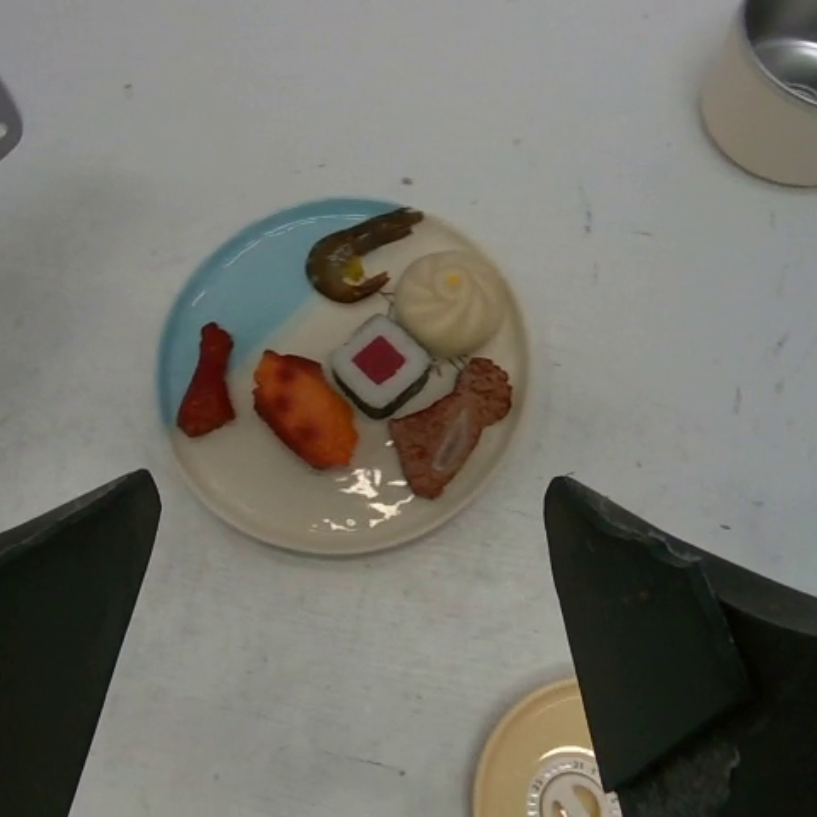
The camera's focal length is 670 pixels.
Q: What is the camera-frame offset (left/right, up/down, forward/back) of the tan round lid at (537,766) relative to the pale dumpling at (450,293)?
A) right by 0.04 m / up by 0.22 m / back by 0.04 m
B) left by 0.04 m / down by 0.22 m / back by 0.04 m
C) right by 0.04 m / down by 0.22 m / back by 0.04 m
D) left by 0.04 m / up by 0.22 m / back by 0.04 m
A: C) right by 0.04 m / down by 0.22 m / back by 0.04 m
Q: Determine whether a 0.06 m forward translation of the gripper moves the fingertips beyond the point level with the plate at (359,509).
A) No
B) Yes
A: A) No
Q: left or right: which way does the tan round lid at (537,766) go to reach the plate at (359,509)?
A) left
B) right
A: A) left
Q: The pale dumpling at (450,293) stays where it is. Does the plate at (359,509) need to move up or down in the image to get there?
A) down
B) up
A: B) up
